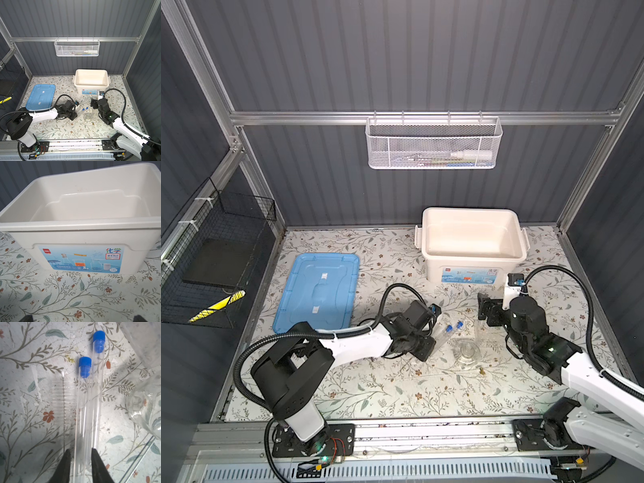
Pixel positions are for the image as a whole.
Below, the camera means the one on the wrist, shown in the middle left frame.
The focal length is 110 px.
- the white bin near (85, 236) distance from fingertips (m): 0.131
